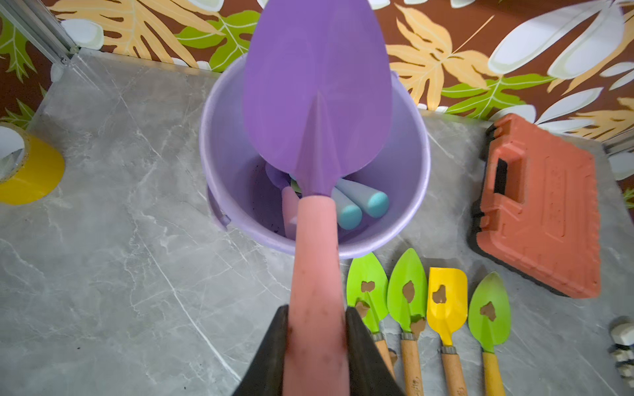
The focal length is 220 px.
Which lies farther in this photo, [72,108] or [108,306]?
[72,108]

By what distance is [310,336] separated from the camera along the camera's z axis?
0.07m

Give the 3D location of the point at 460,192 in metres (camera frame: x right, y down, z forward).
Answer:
(0.274, -0.006, 0.418)

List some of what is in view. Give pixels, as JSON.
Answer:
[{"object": "bucket", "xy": [227, 154]}, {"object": "purple trowel", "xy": [317, 102]}]

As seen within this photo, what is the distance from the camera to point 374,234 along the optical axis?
18.1 cm

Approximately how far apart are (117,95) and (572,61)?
2.523 ft

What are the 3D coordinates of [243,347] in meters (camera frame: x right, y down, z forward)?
(-0.094, 0.186, 0.290)

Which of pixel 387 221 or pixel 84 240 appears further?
pixel 84 240

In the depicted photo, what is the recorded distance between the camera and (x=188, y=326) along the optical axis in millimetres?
287

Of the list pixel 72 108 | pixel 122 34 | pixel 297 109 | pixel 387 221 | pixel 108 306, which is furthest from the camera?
pixel 122 34

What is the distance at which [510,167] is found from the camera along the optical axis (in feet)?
1.34

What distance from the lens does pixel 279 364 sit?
61 mm

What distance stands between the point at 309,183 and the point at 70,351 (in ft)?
1.23

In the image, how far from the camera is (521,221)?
0.35 metres

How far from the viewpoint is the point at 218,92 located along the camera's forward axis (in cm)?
19.5

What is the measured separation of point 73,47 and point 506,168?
2.677 feet

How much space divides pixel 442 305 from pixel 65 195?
0.57 m

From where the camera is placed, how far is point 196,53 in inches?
16.06
